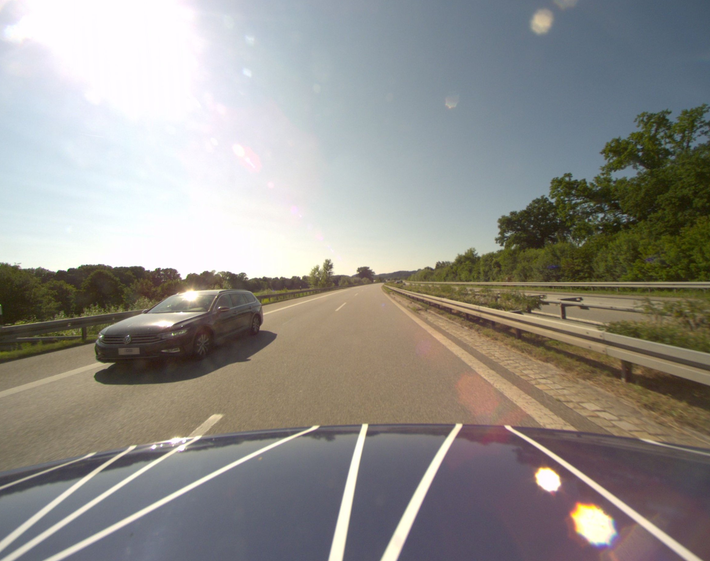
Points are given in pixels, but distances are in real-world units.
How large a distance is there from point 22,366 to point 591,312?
1207cm

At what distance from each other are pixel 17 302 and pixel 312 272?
47.2 m

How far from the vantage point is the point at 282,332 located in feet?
31.9

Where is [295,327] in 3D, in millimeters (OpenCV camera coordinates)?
(-2256, 1816, 10664)

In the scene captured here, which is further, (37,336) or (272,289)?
(272,289)

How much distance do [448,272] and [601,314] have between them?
6443 cm

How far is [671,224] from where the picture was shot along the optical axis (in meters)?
24.8

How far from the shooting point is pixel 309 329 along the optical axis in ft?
33.3

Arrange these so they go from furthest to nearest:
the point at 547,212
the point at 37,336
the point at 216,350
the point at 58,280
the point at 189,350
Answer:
the point at 58,280 > the point at 547,212 > the point at 37,336 > the point at 216,350 > the point at 189,350

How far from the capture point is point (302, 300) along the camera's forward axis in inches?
1065

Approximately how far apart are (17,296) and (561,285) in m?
73.8

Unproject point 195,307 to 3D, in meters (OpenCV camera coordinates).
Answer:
(-4.26, 0.73, 7.61)

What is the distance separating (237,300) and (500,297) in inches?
303

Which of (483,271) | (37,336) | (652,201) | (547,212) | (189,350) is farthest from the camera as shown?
(547,212)

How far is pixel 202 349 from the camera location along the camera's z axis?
19.4 ft

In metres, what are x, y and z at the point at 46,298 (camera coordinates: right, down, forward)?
(-51.66, 3.06, 48.55)

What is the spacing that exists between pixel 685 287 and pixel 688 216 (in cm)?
1838

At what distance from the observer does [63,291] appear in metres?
71.4

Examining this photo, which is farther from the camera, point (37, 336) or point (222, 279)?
point (222, 279)

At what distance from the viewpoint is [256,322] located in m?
8.77

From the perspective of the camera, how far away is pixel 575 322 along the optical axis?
7.82 m

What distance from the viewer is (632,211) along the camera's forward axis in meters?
29.9

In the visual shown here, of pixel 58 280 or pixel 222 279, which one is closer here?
pixel 222 279
